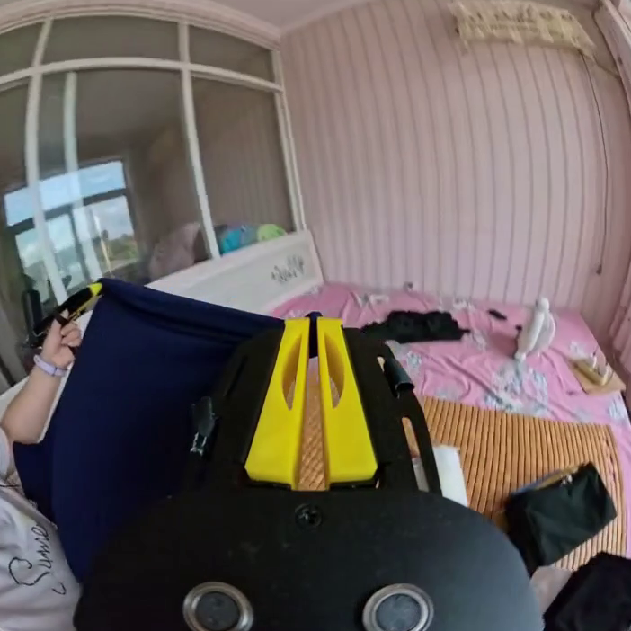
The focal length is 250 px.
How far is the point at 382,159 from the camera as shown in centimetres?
154.5

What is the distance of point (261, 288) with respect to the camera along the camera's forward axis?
178.5cm

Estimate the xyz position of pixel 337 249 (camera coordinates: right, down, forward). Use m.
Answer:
(0.186, -0.555, 2.075)

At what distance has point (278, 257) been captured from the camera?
186.2 cm

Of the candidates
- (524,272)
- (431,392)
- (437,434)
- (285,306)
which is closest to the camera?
(437,434)

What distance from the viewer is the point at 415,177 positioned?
1483 mm

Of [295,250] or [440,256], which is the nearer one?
[440,256]

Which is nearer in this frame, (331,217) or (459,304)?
(459,304)

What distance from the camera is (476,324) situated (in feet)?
4.38

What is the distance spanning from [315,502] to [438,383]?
1.15 meters

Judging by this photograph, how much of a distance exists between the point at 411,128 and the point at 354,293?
127.4 cm

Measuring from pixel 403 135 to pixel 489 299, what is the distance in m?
1.28

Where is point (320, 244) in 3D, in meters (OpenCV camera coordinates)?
(0.044, -0.614, 2.146)

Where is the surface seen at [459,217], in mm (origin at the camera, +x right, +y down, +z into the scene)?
(956, -651, 1441)

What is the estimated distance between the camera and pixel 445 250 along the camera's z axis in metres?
1.59

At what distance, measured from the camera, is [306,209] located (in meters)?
2.06

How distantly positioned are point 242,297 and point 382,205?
3.957 ft

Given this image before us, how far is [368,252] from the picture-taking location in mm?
1933

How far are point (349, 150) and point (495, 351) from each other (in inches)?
64.96

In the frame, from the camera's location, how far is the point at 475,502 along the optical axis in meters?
0.54

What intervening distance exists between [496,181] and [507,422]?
1.38 meters

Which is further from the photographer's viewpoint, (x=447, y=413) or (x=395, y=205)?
(x=395, y=205)

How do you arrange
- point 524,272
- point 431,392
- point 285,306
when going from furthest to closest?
1. point 285,306
2. point 524,272
3. point 431,392
